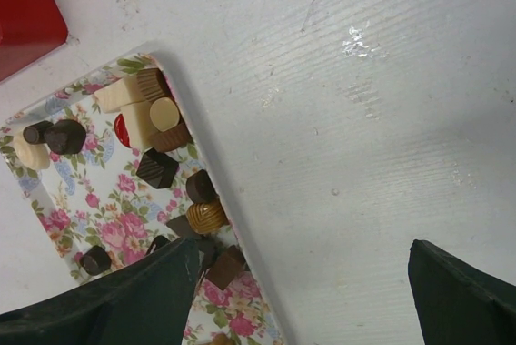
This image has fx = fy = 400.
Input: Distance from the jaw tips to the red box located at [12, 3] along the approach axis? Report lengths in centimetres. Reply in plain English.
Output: The red box located at [12, 3] lies ahead of the gripper tips, along the gripper axis, by 20.2 cm.
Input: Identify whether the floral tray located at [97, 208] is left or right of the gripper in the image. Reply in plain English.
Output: In this image, the floral tray located at [97, 208] sits on the gripper's left.
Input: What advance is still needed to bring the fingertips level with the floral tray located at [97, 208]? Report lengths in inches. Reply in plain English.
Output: Measured along the approach axis, the fingertips are short of the floral tray located at [97, 208] by 5.9 in.
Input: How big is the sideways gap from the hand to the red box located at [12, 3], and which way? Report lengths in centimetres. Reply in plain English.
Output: The horizontal offset in the image from the tool tip to the red box located at [12, 3] is 20.9 cm to the left.
